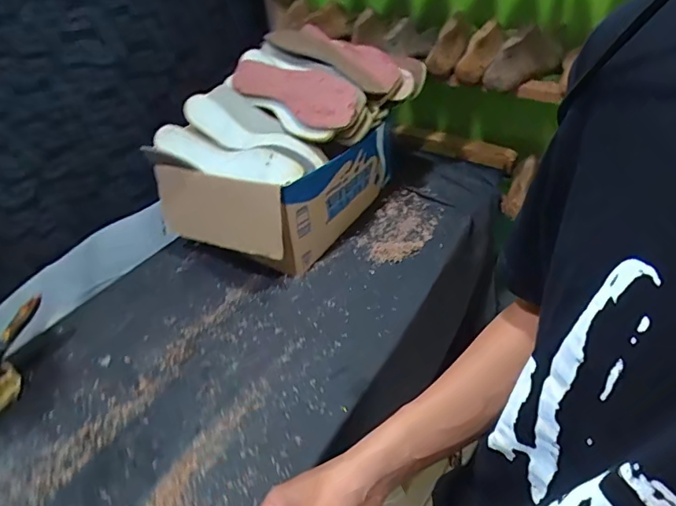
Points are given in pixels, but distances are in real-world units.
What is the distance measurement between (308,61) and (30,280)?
0.618m

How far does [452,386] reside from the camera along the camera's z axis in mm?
442

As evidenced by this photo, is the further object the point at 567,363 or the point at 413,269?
the point at 413,269

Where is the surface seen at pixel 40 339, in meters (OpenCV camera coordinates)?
(-0.428, 0.124, 0.694)

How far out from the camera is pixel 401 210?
92.5cm

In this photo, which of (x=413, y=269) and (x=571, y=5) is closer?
(x=413, y=269)

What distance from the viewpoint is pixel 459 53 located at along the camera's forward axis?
849 millimetres

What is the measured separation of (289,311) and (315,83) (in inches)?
14.22

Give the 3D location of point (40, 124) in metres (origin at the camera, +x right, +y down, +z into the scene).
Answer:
(-0.483, -0.209, 0.783)

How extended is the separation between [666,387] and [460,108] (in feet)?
3.845

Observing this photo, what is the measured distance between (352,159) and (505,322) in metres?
0.407

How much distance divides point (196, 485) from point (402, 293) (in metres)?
0.389

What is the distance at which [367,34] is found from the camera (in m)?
0.863

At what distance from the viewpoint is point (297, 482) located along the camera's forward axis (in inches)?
16.76

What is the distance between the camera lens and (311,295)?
0.756 metres

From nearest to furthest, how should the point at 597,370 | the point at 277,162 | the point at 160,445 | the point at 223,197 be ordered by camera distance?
1. the point at 597,370
2. the point at 160,445
3. the point at 277,162
4. the point at 223,197

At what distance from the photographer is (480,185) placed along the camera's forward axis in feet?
3.199

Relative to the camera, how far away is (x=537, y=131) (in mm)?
1126

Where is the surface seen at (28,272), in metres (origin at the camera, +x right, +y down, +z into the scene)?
(-0.548, 0.034, 0.853)

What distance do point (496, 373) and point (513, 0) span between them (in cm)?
87.9

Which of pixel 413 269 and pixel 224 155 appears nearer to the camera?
pixel 224 155

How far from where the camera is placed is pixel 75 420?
63.5 centimetres

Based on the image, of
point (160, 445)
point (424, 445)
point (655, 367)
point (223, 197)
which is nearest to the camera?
point (655, 367)
